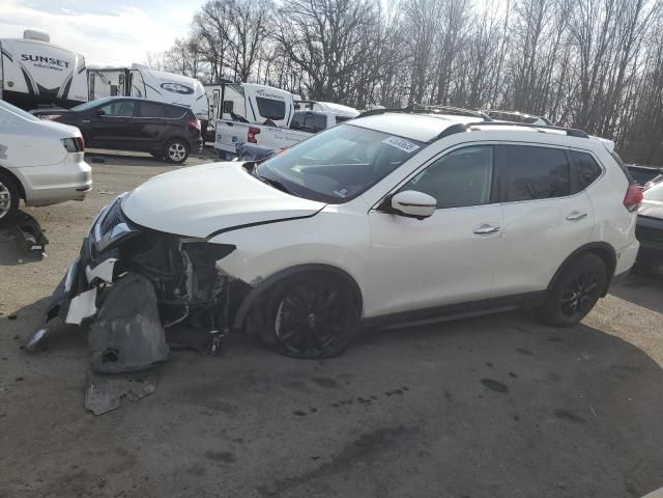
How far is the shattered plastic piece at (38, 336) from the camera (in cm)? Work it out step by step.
Endpoints: (47, 324), (27, 350)
True size: about 21.4 cm
Size in the image = sqrt((47 - 27)^2 + (350 - 324)^2) = 33 px
Focal length: about 550 px
Depth = focal length * true size / size in the image = 550 * 21.4 / 33 = 356.7 cm
